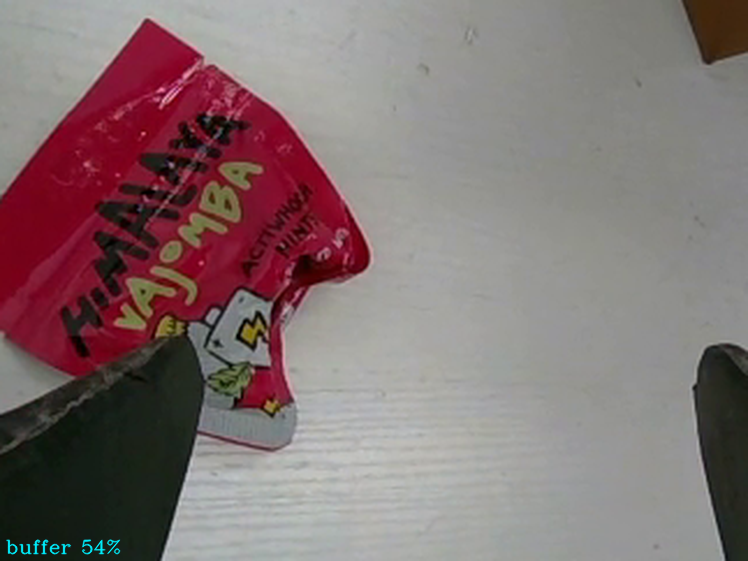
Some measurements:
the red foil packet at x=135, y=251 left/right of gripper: left
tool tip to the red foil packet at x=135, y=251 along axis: 6.7cm
